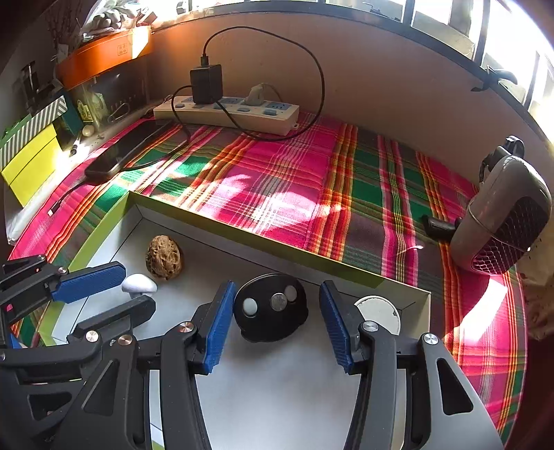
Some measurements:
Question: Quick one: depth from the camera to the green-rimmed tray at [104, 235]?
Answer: 5 inches

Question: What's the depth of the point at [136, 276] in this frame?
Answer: 5 inches

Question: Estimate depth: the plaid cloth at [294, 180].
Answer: 9 inches

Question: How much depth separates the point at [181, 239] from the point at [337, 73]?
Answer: 4 inches

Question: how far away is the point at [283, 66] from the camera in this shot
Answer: 12 inches

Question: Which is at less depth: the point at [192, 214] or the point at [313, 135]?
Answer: the point at [192, 214]

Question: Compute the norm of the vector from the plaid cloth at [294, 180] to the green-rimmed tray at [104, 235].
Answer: 7 inches

